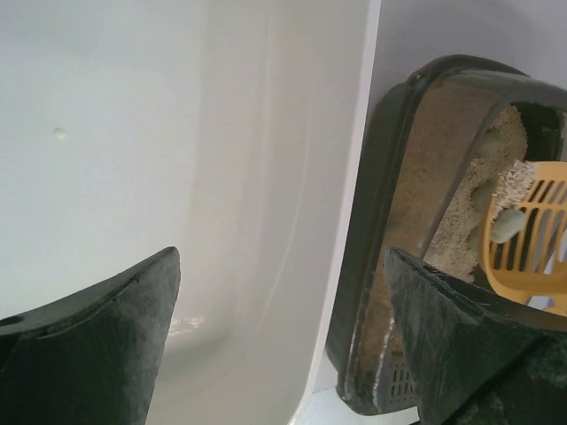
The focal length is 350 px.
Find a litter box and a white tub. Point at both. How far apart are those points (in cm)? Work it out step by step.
Litter box: at (479, 86), depth ≈ 25.2 cm
White tub: at (196, 126), depth ≈ 25.1 cm
Offset in the image plane ≈ 21.0 cm
Depth offset = 25.2 - 25.1 = 0.1 cm
Total distance = √(offset in the image plane² + depth offset²) = √(21.0² + 0.1²) = 21.0 cm
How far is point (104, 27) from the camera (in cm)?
20.9
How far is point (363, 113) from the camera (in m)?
0.21
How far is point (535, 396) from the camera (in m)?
0.06
